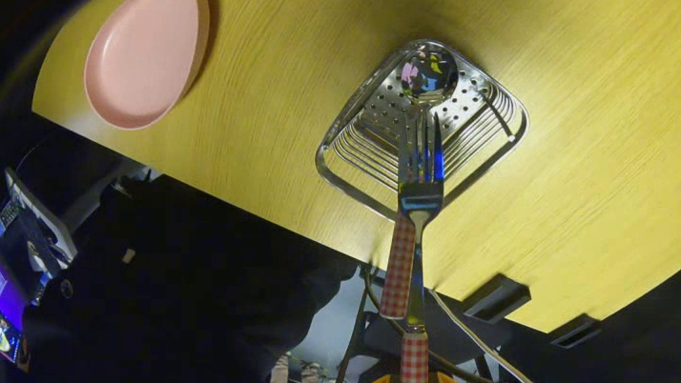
What's the distance to the steel fork at x=415, y=379 from the camera position in m? Roughly is fine.
about 0.10 m
Depth reading at the yellow wood-grain desk at x=610, y=141 in m? Roughly is fine.
about 0.18 m
Which object, the surface at x=233, y=337 or the surface at x=633, y=231, has more distance to the camera?
the surface at x=233, y=337
Camera-wise, the surface at x=267, y=352 or the surface at x=663, y=242, which is closer?
the surface at x=663, y=242
